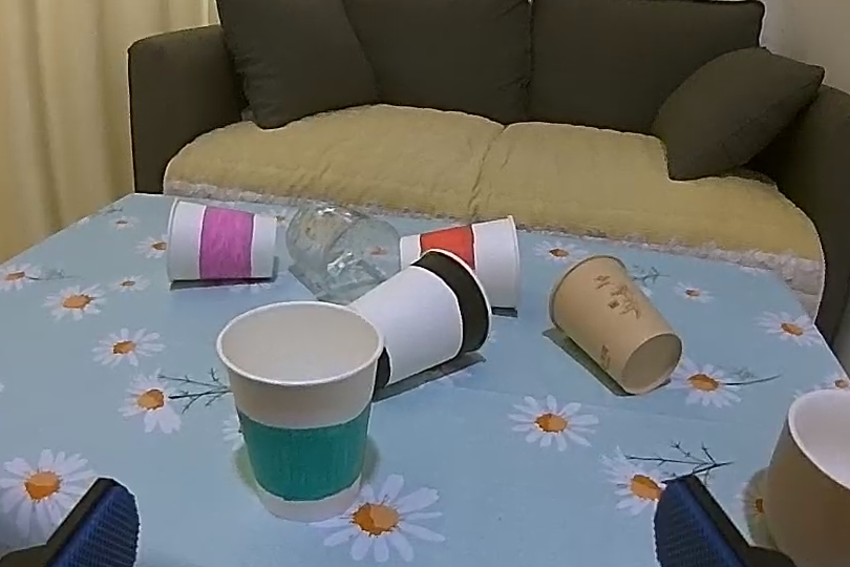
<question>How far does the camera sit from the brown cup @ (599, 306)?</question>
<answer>41.8 cm.</answer>
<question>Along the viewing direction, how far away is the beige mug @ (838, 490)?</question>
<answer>22.7 cm.</answer>
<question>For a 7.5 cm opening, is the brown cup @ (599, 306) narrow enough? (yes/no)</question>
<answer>Yes.</answer>
